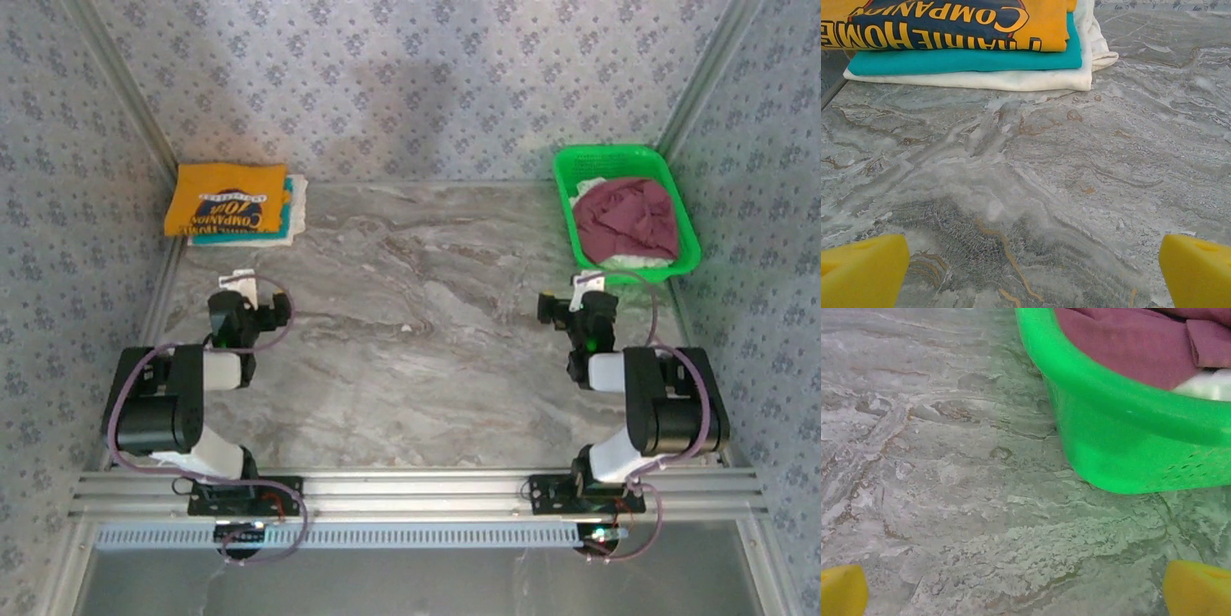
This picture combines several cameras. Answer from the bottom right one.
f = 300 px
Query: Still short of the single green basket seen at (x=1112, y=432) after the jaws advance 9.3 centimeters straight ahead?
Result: no
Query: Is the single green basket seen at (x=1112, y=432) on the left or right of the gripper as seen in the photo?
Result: right
